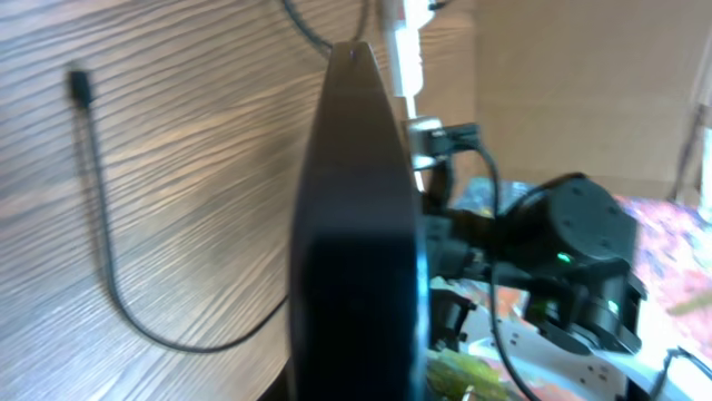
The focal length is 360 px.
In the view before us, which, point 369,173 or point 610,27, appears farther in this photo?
point 610,27

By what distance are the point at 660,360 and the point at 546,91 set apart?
0.660 meters

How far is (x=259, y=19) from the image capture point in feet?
1.166

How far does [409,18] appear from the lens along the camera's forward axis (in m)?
0.496

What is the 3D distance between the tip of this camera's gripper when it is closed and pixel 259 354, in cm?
38.5

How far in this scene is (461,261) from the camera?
0.942ft

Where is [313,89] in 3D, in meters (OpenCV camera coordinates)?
(-0.053, -0.133, 0.432)

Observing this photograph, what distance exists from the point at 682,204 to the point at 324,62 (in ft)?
2.792

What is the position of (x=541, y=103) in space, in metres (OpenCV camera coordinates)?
(0.432, -0.230, 0.843)

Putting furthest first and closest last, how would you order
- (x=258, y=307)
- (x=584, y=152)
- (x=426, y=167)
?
(x=584, y=152) > (x=258, y=307) > (x=426, y=167)

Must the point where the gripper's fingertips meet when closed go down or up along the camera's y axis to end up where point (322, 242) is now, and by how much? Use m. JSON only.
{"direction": "up", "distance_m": 0.028}

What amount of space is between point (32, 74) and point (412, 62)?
0.469 metres

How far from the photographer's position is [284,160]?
0.413m

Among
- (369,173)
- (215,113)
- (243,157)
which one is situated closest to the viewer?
(369,173)

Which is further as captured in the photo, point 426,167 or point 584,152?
point 584,152

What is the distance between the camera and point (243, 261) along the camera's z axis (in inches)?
15.24

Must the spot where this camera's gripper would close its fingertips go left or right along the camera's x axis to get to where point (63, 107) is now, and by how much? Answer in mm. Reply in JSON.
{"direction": "left", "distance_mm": 196}

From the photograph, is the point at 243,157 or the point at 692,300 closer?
the point at 243,157

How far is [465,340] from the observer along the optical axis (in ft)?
1.628

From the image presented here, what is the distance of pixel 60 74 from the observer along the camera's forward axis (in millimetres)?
236

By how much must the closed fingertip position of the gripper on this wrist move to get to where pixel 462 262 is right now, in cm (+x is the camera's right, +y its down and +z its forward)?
(8.5, 1.5, 19.3)

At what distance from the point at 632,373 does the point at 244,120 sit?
459 mm

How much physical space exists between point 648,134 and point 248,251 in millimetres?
844

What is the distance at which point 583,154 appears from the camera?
848mm

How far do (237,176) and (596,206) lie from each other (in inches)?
12.13

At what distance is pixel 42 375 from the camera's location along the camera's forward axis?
0.255m

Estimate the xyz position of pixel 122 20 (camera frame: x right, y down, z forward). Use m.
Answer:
(-0.170, -0.131, 0.260)
